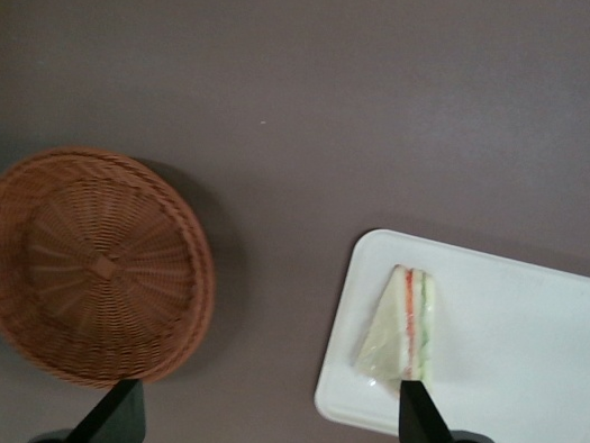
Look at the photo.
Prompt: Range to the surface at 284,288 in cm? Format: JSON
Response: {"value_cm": 54.4}

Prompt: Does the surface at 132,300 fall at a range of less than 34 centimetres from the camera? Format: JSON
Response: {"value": false}

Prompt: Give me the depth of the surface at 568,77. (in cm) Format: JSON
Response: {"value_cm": 46.9}

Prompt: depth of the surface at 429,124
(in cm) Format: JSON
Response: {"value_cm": 49.2}

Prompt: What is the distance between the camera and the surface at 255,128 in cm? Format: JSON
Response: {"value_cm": 51.1}

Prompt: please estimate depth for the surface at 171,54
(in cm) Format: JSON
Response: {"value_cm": 50.6}

